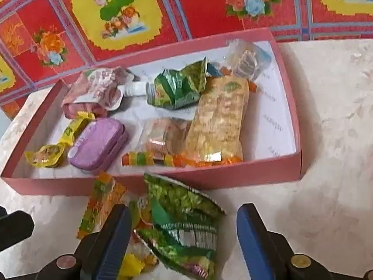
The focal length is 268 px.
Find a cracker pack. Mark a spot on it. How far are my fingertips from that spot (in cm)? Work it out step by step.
Where the fingertips would meet: at (188, 214), depth ≈ 12.9 cm
Cracker pack: at (220, 121), depth ≈ 20.0 cm
Ahead = object depth - fingertip depth = 20.0 - 12.9 = 7.1 cm
Right of the fingertips ≈ 2.5 cm
Down from the fingertips ≈ -5.1 cm
Total distance = √(ahead² + right² + down²) = √(7.1² + 2.5² + (-5.1)²) = 9.1 cm
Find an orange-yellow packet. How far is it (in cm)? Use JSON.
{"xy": [100, 204], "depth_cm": 16.6}
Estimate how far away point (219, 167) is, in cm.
16.1
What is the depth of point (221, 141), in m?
0.192
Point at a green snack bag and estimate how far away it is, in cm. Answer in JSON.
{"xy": [185, 228], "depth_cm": 14.4}
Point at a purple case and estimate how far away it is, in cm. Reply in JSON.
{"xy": [98, 144], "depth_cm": 23.5}
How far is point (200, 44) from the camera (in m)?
0.285
